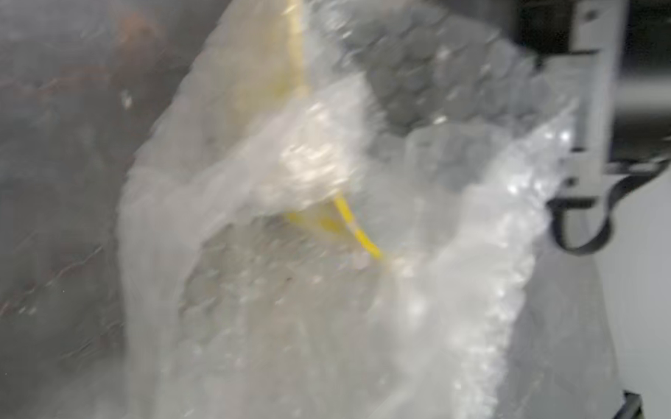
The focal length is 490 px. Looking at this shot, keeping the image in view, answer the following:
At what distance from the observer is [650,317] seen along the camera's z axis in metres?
0.664

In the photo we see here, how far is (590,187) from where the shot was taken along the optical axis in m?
0.177

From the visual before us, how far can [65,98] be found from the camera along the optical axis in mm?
148

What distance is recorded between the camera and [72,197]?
14.7 cm

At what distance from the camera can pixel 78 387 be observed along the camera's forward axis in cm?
14.5

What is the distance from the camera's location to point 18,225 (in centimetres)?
13.2

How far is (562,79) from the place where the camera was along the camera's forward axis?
169mm

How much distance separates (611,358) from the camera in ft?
2.184

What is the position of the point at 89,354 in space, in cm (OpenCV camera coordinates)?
(-7.8, 4.4, 14.9)

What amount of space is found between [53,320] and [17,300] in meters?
0.013

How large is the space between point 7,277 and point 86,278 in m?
0.025

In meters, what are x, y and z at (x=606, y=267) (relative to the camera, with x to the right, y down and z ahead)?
(0.305, 0.059, 0.683)

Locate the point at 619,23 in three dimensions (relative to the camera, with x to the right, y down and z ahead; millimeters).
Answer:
(85, -55, 174)

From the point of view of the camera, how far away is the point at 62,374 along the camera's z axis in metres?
0.141
